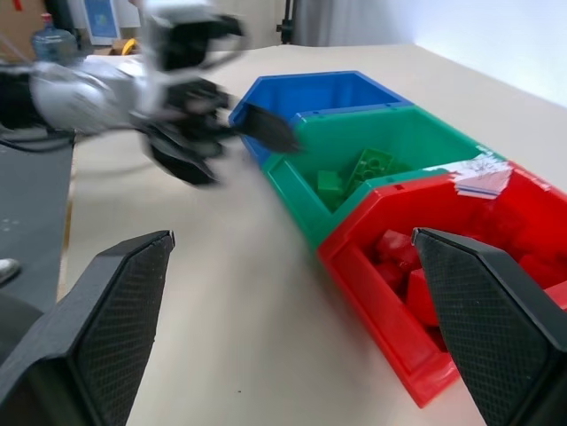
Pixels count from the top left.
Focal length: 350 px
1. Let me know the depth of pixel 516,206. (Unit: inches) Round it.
Its depth is about 11 inches.
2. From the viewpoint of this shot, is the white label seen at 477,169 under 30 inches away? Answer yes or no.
Yes.
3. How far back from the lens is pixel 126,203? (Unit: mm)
Close to 335 millimetres.
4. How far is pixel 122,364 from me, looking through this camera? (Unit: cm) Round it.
7 centimetres from the camera.
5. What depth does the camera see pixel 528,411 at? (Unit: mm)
I'd estimate 60 millimetres.
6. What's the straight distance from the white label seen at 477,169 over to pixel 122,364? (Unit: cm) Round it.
I'd say 28 centimetres.
